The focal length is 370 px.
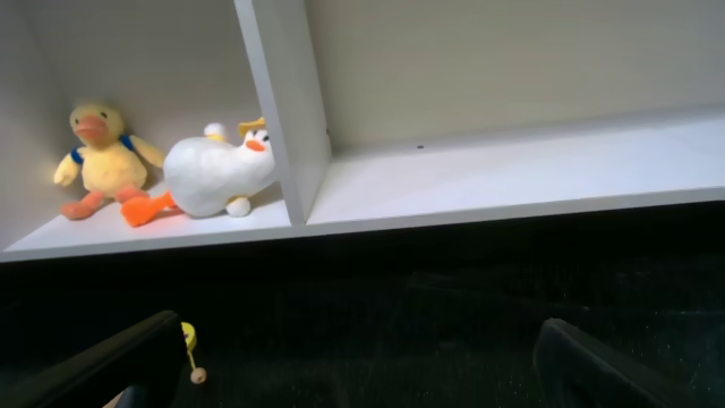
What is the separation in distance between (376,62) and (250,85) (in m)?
0.148

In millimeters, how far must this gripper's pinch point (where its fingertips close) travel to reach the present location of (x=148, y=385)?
51

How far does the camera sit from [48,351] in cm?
36.2

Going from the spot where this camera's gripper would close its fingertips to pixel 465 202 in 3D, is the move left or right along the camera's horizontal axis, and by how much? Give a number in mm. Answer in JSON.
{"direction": "right", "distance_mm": 87}

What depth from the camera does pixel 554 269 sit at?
1.158ft

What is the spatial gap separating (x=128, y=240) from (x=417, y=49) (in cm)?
35.4

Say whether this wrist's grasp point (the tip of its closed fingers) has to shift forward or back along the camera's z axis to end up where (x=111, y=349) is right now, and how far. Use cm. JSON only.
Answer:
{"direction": "back", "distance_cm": 2.5}

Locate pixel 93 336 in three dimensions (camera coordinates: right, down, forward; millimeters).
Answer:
(-270, 130, 371)

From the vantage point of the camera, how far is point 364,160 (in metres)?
0.432

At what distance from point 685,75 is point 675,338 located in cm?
30.4

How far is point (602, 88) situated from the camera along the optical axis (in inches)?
16.39

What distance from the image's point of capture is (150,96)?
17.49 inches

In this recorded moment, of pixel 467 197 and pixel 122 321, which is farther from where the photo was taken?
pixel 122 321

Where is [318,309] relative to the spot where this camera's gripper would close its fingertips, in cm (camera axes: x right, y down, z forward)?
(-4.0, 6.7, 25.5)

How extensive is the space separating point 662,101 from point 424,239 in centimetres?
31.2

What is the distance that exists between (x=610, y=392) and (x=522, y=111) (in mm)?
419

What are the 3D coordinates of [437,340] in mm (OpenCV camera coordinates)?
(63, 108, 302)

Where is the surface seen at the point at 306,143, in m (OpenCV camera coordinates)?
(-0.050, -0.060, 0.346)

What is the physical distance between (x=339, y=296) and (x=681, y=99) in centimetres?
43.9

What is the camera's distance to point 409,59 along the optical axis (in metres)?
0.417

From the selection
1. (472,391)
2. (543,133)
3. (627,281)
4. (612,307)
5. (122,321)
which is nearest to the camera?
(472,391)

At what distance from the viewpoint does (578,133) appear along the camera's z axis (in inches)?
16.09

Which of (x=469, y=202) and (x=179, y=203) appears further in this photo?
(x=179, y=203)

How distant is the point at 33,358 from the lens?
357 mm

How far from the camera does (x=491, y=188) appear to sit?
1.061 ft

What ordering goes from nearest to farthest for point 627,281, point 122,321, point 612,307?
point 612,307 < point 627,281 < point 122,321

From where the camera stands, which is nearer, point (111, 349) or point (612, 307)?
point (111, 349)
